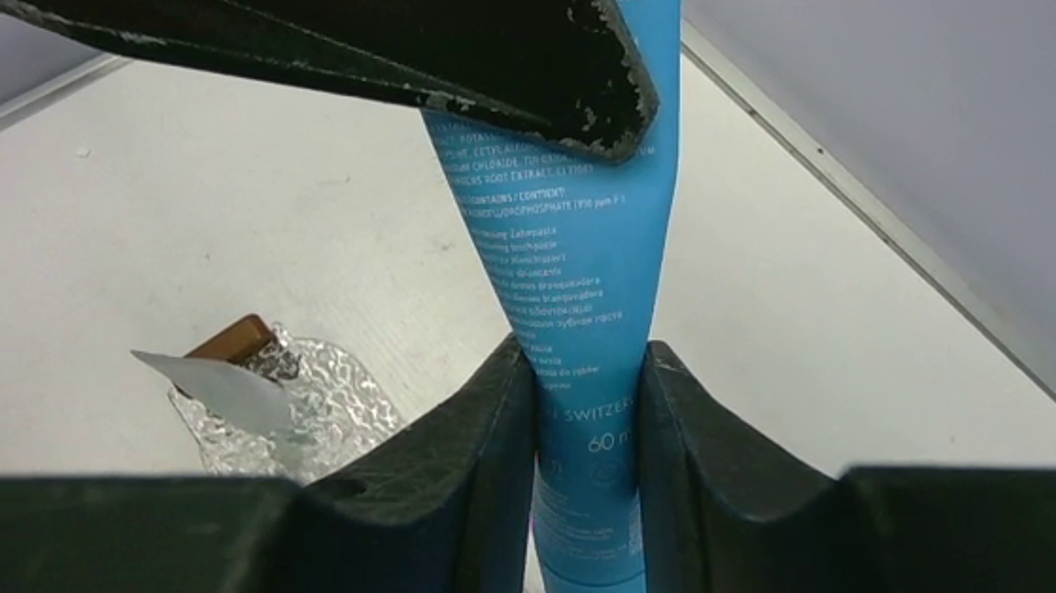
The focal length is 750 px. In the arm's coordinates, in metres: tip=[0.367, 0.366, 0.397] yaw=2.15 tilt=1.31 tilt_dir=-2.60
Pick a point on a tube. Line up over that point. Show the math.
Tube: at (569, 233)
Where the gripper would land: (586, 353)
Offset right in the image ~ -0.008 m
Offset up in the image ~ 0.006 m
Image right, in the arm's axes = (cos(yaw), sin(yaw)) = (cos(2.15), sin(2.15)) = (-0.547, 0.837)
Image up, in the arm's axes = (-sin(yaw), cos(yaw)) = (-0.837, -0.547)
Move = offset right * image right + offset up * image up = -0.008 * (-0.547, 0.837) + 0.006 * (-0.837, -0.547) = (-0.001, -0.010) m
Target = tip + move = (0.367, 0.366) + (-0.001, -0.010) = (0.366, 0.356) m
Distance to move = sqrt((-0.001)**2 + (-0.010)**2) = 0.010 m
Lined up before the move (within 0.02 m)? 0.010 < 0.02, so yes
